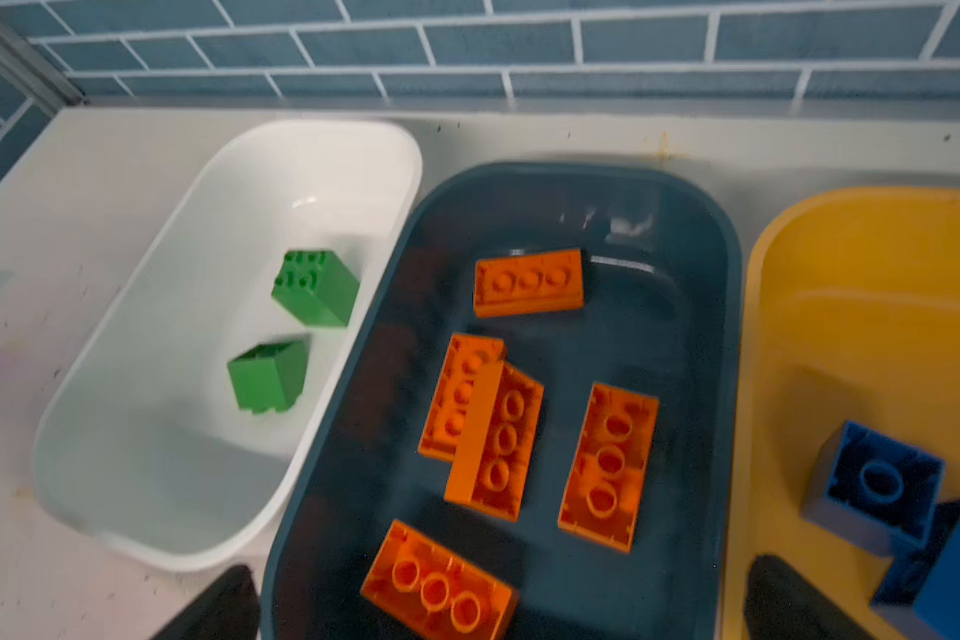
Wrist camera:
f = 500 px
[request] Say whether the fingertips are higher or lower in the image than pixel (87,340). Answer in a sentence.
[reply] In the image, the fingertips appear lower than pixel (87,340).
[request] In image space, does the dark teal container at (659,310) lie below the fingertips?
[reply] No.
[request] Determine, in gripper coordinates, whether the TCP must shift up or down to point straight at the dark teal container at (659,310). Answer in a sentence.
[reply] The gripper should go down.
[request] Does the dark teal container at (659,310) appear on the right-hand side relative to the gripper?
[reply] yes
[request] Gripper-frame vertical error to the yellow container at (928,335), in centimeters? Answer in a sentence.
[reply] Go 3.7 cm down.
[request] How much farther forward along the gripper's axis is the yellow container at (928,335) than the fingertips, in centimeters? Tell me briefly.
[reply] Looks like 14.5 cm.
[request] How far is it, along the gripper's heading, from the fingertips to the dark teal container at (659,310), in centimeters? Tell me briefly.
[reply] 18.4 cm forward.
